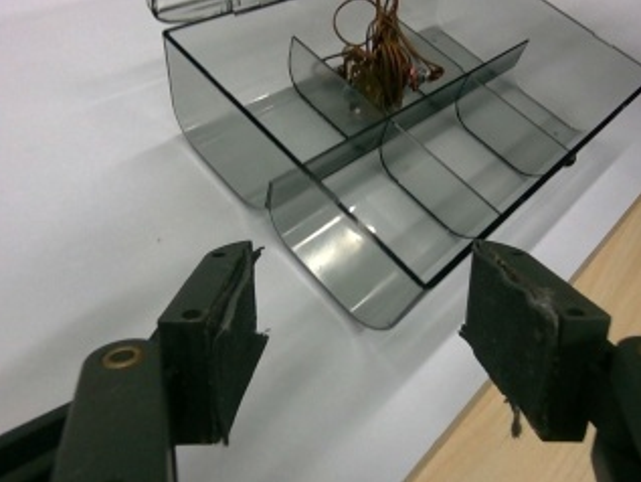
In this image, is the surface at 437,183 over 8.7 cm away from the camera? Yes
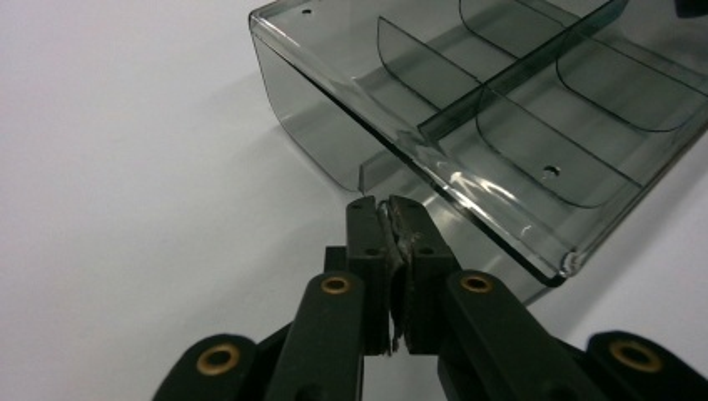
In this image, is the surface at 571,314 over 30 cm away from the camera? No
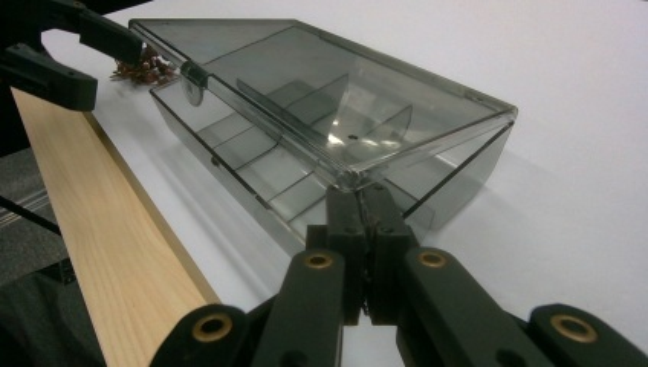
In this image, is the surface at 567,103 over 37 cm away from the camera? No
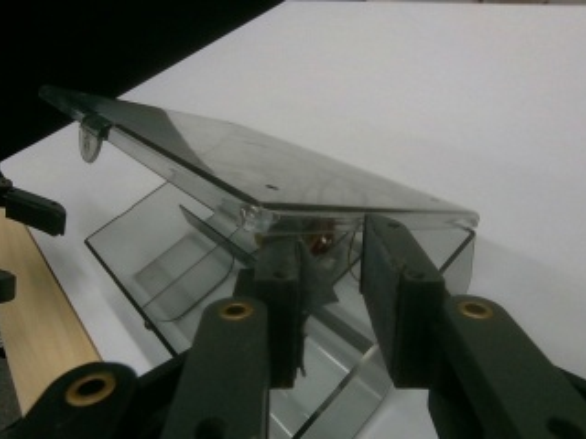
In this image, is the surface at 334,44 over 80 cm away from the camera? No
